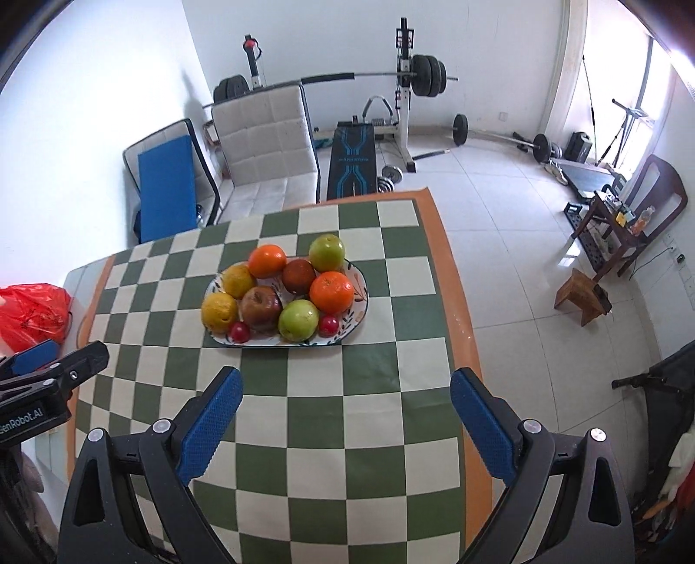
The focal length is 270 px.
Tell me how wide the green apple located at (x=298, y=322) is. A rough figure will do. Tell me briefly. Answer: Approximately 2 inches.
